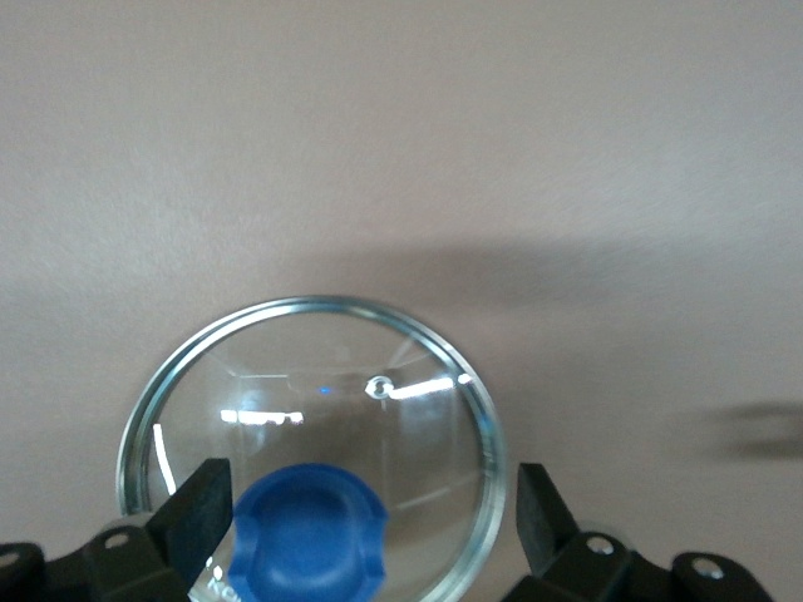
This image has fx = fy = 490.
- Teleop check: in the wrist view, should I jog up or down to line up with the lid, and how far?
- Just 0.1 inches up.
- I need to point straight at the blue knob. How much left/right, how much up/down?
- Slide 1.0 inches left and 0.8 inches down.
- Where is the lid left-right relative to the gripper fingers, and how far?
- Roughly 1.2 inches left.
